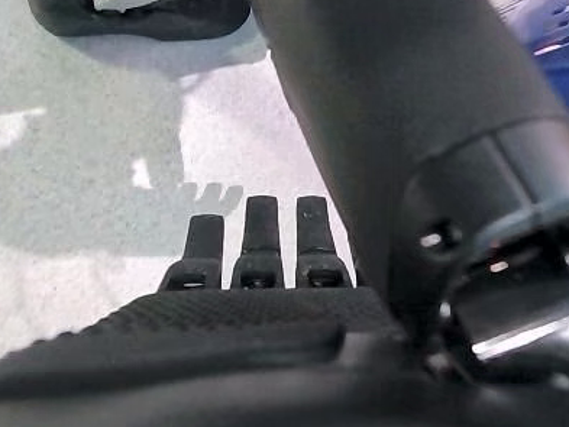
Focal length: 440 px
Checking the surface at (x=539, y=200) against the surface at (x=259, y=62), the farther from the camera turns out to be the surface at (x=259, y=62).
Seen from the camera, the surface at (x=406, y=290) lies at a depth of 5.2 centimeters.
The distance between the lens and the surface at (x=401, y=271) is 5.1 centimeters.
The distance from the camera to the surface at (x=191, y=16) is 39.7 centimeters.
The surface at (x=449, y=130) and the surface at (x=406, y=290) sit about 1.9 centimeters from each other.
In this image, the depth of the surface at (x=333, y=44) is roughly 5.6 centimeters.
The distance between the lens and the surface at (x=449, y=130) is 4.5 centimeters.
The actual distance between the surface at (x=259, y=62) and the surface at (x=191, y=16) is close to 8.5 centimeters.
